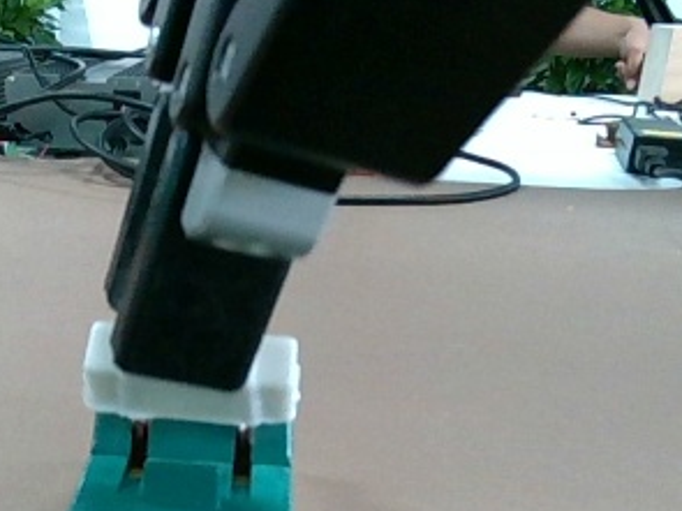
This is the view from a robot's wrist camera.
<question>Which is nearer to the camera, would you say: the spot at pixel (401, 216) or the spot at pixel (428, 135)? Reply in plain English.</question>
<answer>Should be the spot at pixel (428, 135).</answer>
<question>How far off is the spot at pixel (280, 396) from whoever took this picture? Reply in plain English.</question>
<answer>Roughly 7.2 inches from the viewpoint.</answer>
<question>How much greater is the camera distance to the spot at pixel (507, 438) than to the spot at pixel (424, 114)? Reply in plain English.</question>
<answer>It's 5.9 inches deeper.</answer>
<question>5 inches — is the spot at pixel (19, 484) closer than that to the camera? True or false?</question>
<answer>False</answer>
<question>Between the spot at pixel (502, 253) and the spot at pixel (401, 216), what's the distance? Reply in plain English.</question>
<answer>That's roughly 3.2 inches.</answer>
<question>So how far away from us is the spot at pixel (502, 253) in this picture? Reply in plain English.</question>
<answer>I'd estimate 18.8 inches.</answer>
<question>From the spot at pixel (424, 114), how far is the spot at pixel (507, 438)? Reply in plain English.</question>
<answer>6.8 inches</answer>
